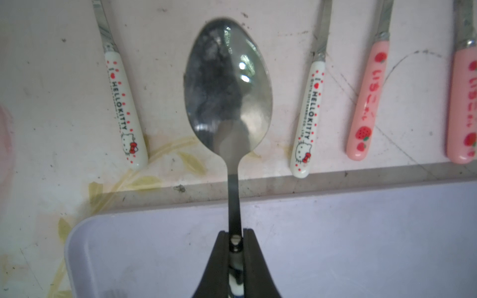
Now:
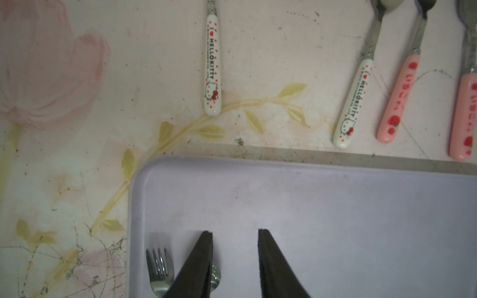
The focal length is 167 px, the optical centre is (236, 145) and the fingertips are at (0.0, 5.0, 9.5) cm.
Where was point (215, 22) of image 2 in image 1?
[114, 60]
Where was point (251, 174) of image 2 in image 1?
[200, 217]
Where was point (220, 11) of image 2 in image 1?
[124, 41]
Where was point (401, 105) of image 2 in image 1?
[370, 113]
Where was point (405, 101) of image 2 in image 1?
[375, 105]
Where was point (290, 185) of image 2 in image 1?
[249, 222]
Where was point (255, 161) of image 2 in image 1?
[202, 206]
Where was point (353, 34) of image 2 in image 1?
[296, 30]
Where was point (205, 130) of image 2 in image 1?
[138, 184]
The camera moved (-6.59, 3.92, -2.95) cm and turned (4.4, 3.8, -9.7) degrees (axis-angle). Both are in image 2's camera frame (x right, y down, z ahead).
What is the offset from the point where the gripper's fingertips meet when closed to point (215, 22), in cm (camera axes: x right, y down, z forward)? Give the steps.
In image 1: (114, 60)
Lens distortion: small
With the camera's turn undone = (114, 60) rotated by (-4.4, -3.8, 9.7) degrees = (117, 52)
Parallax in x = 117 - 215 = -98 px
Pixels from centre = 117 - 236 = -119 px
Depth = (focal length * move right - pixels from centre * move ahead) / parallax = (167 * (-6.59) - (-119) * (-2.95)) / (-98) = (-1100.53 - 351.05) / (-98) = -1451.58 / (-98) = 14.8 cm
Right of the camera ~ -1.8 cm
Down from the camera ~ -10.3 cm
From the fingertips = (right, down, depth) - fingertips = (-1.8, -10.3, 14.8) - (0.0, 5.0, 9.5) = (-1.8, -15.3, 5.3) cm
Between the fingers? no
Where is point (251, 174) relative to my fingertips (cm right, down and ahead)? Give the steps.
In image 1: (200, 217)
Lens distortion: small
With the camera's turn undone = (200, 217) rotated by (-4.4, -3.8, 9.7) degrees = (173, 226)
Parallax in x = 173 - 251 = -78 px
Pixels from centre = 173 - 236 = -63 px
Depth = (focal length * move right - pixels from centre * move ahead) / parallax = (167 * (-6.59) - (-63) * (-2.95)) / (-78) = (-1100.53 - 185.85) / (-78) = -1286.38 / (-78) = 16.5 cm
Right of the camera ~ 1.5 cm
Down from the camera ~ 2.6 cm
From the fingertips = (right, down, depth) - fingertips = (1.5, 2.6, 16.5) - (0.0, 5.0, 9.5) = (1.5, -2.4, 7.0) cm
Between the fingers? no
